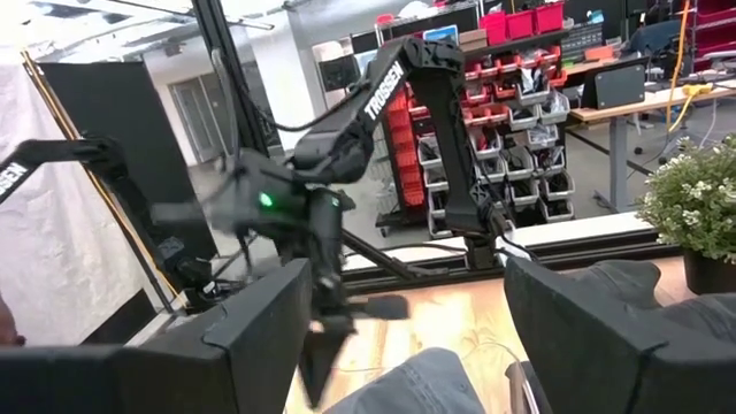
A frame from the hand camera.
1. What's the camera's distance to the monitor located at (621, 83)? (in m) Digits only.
1.975
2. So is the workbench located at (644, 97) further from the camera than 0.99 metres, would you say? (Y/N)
Y
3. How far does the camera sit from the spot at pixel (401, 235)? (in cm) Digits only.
285.4
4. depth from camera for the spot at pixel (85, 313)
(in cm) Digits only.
205.9
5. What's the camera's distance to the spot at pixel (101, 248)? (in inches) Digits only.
88.4
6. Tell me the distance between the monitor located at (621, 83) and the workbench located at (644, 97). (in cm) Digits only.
15.4
